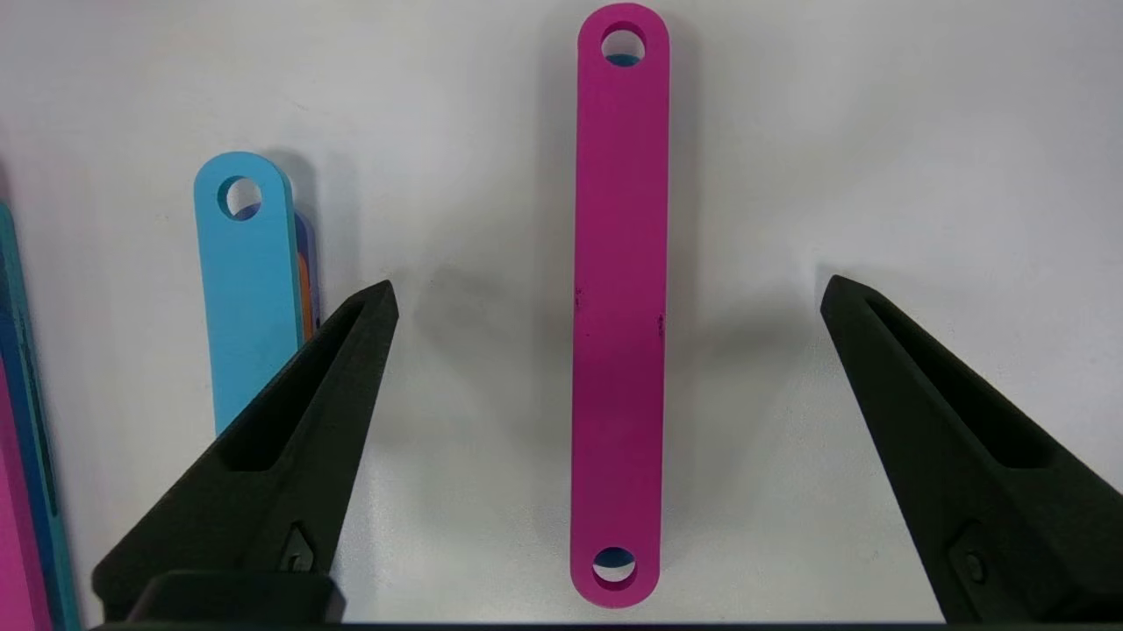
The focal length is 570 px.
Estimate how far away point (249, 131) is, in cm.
13.4
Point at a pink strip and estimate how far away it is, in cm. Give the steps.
Location: (619, 308)
Opposite edges: (574, 305), (666, 306)
Apparent span = sqrt((666 - 574)**2 + (306 - 305)**2) = 92 px
Real span ~ 1.9 cm
Depth = focal length * real span / apparent span = 570 * 1.9 / 92 = 11.8 cm
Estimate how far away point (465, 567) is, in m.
0.134
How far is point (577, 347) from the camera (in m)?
0.121
